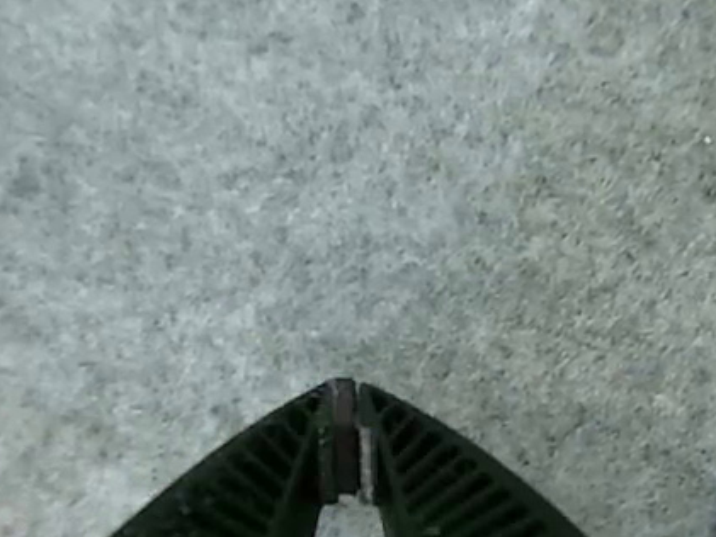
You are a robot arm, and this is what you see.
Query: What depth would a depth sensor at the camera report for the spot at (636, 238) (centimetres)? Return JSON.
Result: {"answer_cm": 13.5}
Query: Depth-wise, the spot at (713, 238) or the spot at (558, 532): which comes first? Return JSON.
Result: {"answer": "spot at (558, 532)"}
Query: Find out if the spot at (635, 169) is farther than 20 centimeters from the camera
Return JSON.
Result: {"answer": false}
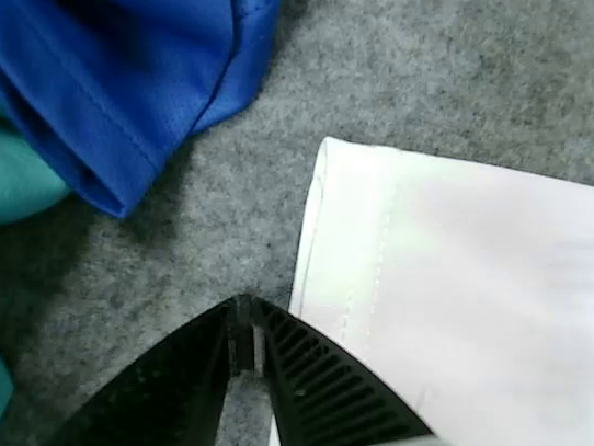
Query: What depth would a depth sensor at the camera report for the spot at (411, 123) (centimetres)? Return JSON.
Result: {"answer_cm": 13.6}
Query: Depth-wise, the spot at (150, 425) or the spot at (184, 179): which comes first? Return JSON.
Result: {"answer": "spot at (150, 425)"}
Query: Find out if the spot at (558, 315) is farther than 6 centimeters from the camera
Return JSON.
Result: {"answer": true}
